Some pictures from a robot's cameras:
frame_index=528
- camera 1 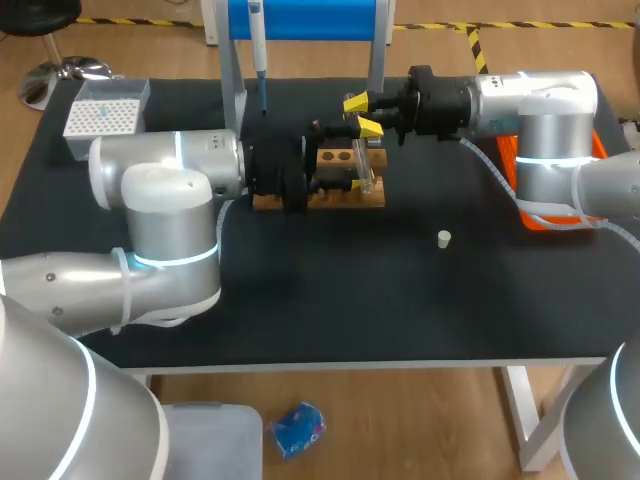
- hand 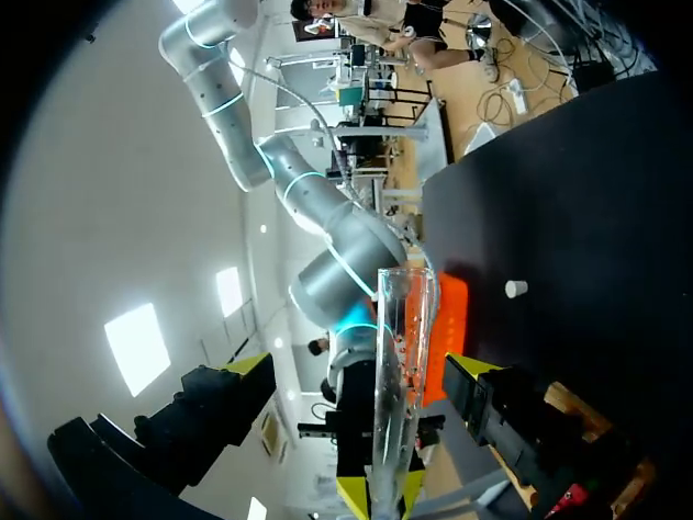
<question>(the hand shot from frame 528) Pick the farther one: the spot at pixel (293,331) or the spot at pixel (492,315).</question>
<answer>spot at pixel (293,331)</answer>
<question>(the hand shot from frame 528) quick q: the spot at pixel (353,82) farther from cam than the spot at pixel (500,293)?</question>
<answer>Yes.</answer>
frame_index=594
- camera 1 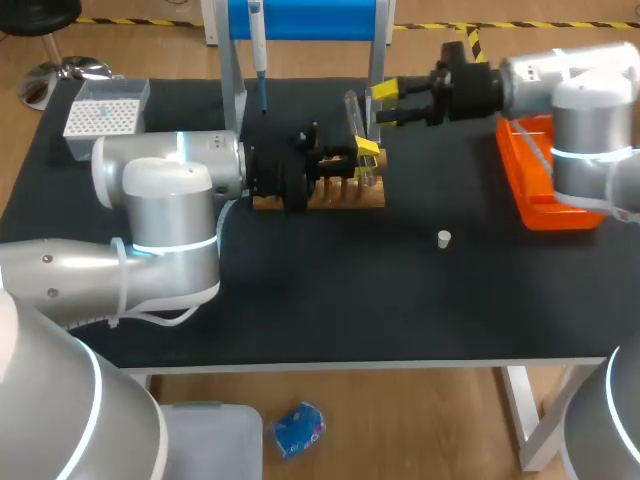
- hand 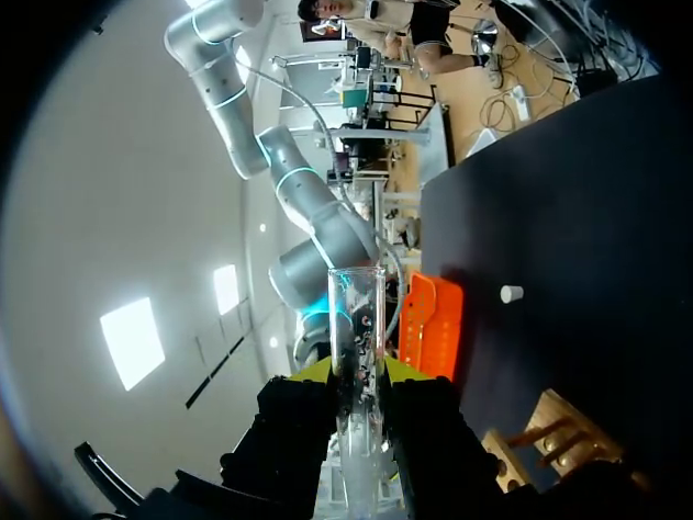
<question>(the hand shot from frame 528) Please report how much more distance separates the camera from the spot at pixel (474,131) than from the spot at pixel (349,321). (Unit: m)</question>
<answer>0.96</answer>
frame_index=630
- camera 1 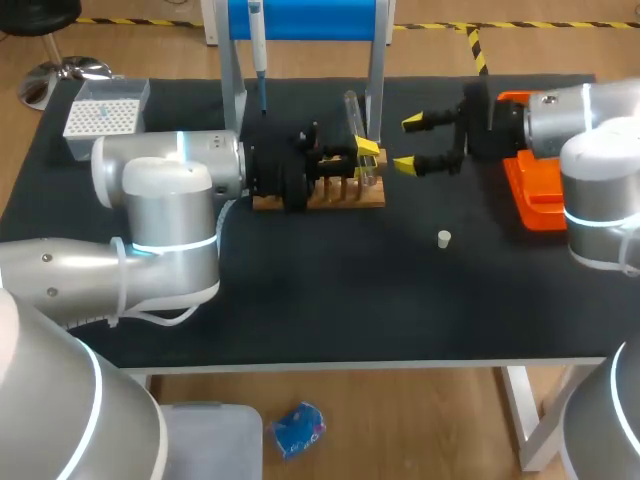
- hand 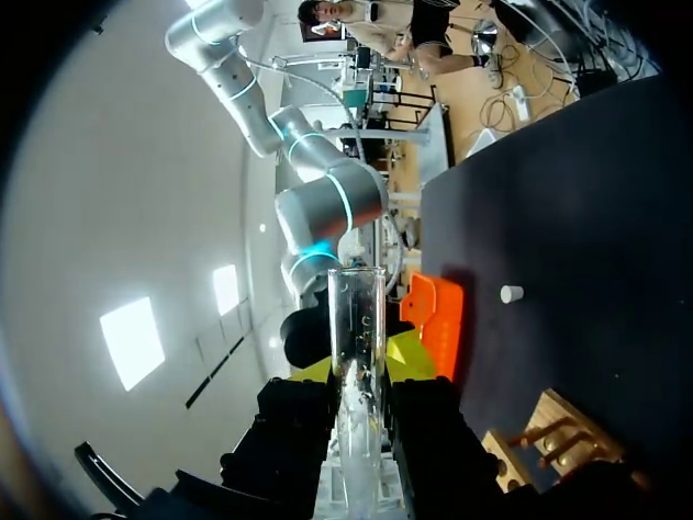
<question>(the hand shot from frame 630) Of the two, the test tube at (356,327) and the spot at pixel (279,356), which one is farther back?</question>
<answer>spot at pixel (279,356)</answer>
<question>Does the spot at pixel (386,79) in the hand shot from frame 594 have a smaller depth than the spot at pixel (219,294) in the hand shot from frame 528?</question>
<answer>No.</answer>
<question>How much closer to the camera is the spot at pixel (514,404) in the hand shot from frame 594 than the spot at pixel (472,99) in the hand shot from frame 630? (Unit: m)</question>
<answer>1.05</answer>
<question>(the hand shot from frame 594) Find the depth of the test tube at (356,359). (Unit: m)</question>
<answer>0.09</answer>
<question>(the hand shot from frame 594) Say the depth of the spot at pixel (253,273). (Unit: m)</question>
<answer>3.73</answer>
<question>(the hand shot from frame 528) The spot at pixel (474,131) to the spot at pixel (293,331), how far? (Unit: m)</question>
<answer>5.33</answer>
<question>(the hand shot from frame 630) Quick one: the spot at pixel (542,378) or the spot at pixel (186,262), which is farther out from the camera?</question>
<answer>spot at pixel (186,262)</answer>
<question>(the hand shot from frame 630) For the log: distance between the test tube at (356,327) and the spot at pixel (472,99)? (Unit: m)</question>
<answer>1.96</answer>
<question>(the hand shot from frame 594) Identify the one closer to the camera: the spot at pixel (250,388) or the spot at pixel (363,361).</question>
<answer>spot at pixel (363,361)</answer>
